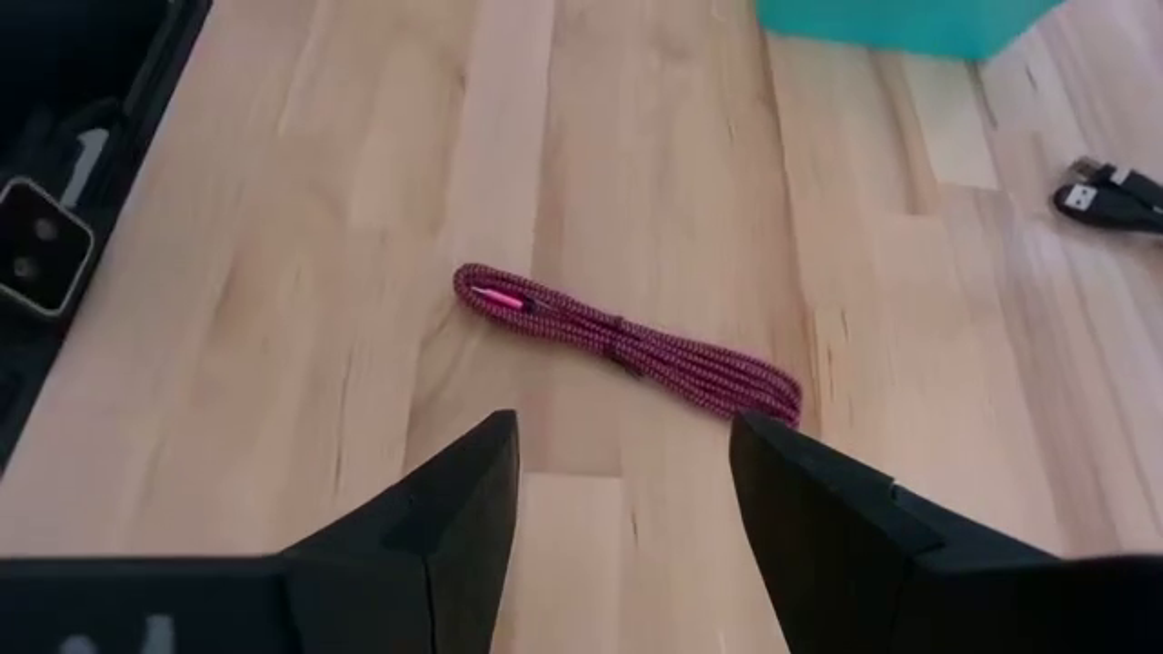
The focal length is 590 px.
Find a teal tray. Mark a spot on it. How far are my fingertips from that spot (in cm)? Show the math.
Where the fingertips would meet: pixel (636, 431), depth ≈ 10.9 cm
Teal tray: pixel (947, 28), depth ≈ 37.0 cm
Forward = object depth − fingertip depth = 37.0 − 10.9 = 26.1 cm
Right of the fingertips ≈ 22.4 cm
Down from the fingertips ≈ -21.2 cm
Distance = √(forward² + right² + down²) = √(26.1² + 22.4² + (-21.2)²) = 40.4 cm
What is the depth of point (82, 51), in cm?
31.0
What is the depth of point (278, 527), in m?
0.23
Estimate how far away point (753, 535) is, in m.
0.10
